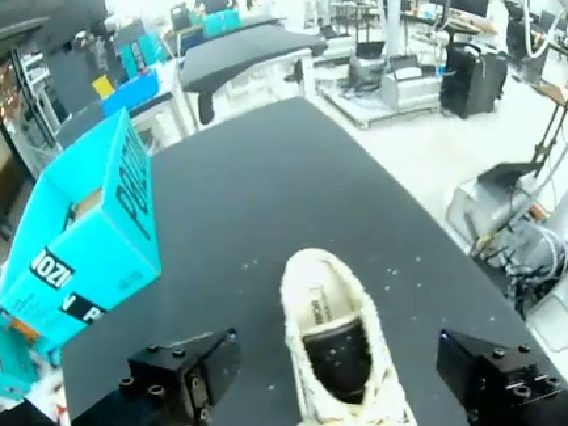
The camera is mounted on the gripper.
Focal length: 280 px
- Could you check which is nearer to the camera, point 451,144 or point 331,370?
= point 331,370
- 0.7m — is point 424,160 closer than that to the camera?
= no
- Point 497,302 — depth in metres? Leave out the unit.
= 0.26
